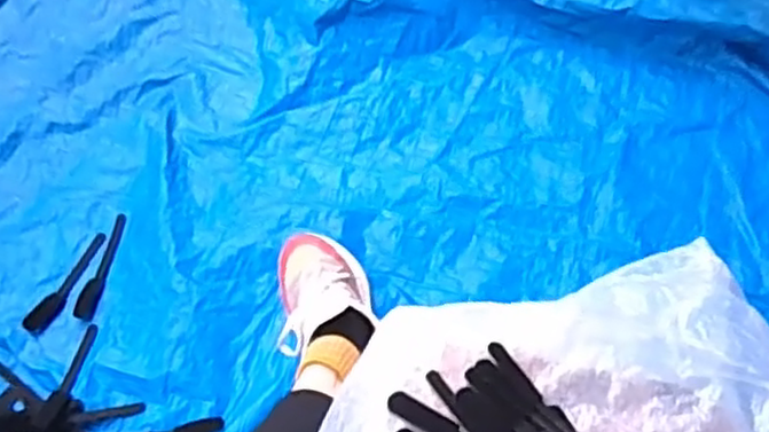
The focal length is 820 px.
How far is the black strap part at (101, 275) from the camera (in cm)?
94.7
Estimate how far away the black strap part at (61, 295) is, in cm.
93.6
